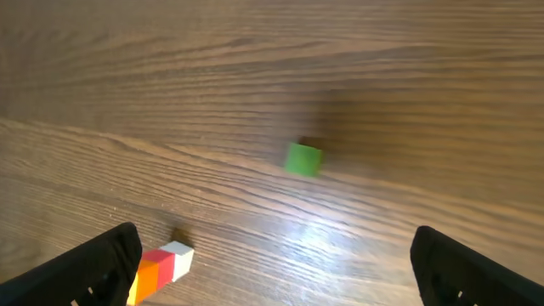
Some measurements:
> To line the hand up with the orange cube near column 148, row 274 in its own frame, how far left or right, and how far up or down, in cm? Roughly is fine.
The gripper should go 11cm to the left and 12cm down.
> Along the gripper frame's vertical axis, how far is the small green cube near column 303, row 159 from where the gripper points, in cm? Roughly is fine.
Shift 4cm down.
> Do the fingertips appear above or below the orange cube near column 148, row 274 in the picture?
The fingertips appear above the orange cube near column 148, row 274 in the picture.
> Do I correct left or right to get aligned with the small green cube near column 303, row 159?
The answer is right.
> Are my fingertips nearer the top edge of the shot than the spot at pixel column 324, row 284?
Yes.
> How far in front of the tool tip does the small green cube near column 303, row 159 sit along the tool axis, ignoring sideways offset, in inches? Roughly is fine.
The small green cube near column 303, row 159: 6in.
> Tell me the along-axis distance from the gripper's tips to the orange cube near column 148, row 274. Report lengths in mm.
Around 83mm to go.
